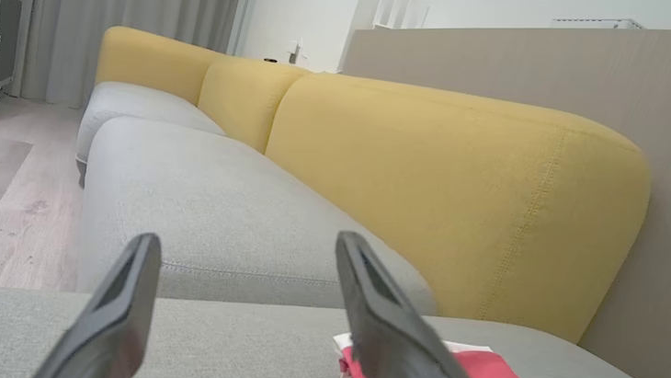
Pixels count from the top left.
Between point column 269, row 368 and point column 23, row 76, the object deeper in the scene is point column 23, row 76.
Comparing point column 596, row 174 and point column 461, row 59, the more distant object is point column 461, row 59.
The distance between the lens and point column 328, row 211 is 1.013 m.
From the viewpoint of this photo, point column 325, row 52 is 2.102 m away.
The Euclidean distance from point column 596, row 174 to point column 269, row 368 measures 0.684 m.
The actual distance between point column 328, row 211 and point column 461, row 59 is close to 0.706 m.
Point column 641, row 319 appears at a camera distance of 0.909 m.
